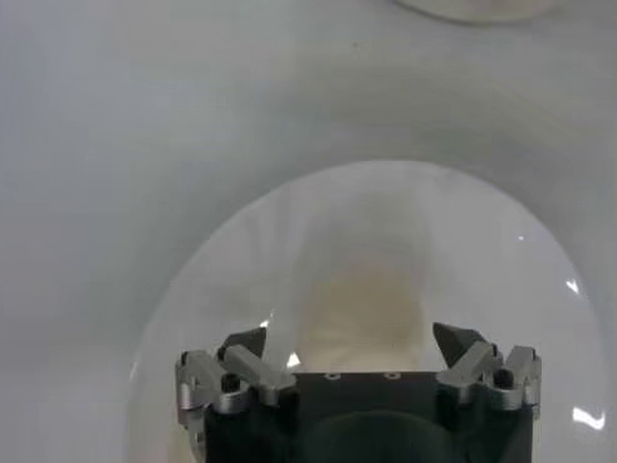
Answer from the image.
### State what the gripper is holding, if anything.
Nothing visible between its fingers.

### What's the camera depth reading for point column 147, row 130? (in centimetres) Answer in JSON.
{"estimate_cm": 23.9}

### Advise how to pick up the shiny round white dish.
Grip the rim gently, keeping it level.

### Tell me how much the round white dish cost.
Can't tell its price from the photo.

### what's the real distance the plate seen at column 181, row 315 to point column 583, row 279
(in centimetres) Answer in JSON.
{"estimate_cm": 27.7}

